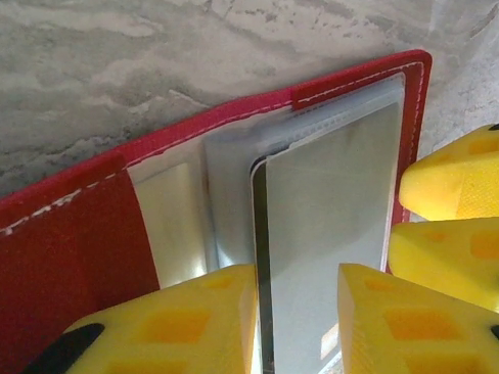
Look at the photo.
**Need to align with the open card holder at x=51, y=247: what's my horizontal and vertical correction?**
Left 1.5 inches and up 1.1 inches.

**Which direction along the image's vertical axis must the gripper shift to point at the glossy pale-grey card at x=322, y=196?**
Up.

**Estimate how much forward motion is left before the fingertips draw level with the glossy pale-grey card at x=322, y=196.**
0.6 inches.

